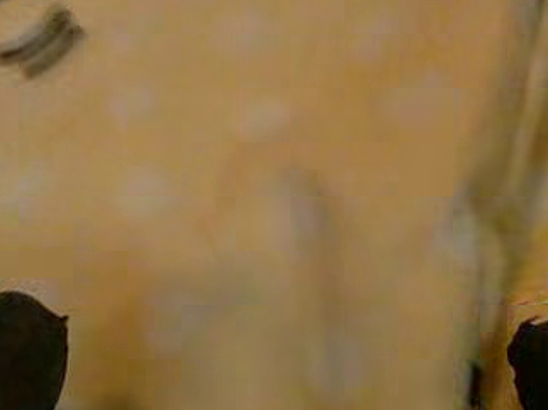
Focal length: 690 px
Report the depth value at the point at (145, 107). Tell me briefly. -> From the lens, the point at (145, 107) is about 152 millimetres away.
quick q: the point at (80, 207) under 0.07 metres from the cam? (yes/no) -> No
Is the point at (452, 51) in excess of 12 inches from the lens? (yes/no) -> No
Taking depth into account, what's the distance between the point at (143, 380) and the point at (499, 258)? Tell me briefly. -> Straight-line distance, the point at (143, 380) to the point at (499, 258): 65 millimetres.
